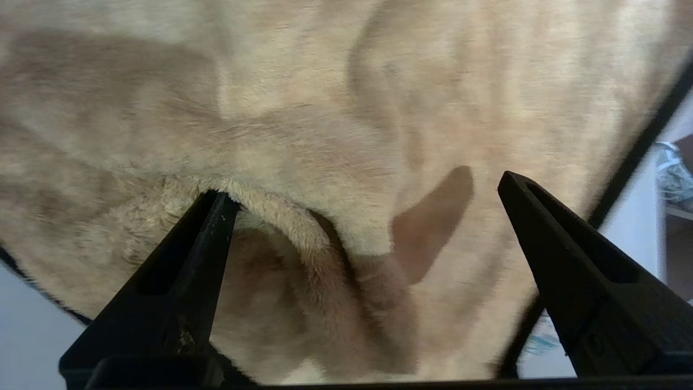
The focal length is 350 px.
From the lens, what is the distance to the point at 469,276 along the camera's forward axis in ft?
0.495

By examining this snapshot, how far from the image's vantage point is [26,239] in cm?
11.4

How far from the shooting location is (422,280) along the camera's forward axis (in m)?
0.150

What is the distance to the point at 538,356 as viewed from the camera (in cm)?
17.7

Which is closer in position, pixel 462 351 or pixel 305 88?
pixel 305 88

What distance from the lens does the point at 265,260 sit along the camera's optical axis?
0.136 m

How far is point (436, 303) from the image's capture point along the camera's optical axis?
0.500 ft

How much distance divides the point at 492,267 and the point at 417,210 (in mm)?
42

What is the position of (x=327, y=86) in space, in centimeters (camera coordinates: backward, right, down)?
(-11.9, -0.7, -3.7)

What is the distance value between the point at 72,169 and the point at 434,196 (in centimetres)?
12.9

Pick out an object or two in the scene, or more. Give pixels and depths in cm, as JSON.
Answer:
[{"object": "towel", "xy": [303, 109], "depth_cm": 11.6}]

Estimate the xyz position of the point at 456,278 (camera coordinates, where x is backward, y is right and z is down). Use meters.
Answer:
(-0.150, 0.047, 0.035)

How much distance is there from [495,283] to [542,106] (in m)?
0.080

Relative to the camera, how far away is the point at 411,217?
0.479 ft

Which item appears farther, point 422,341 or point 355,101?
point 422,341

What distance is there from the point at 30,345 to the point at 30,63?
0.100 m

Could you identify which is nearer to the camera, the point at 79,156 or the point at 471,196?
the point at 79,156

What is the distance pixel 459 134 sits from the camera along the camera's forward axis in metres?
0.143
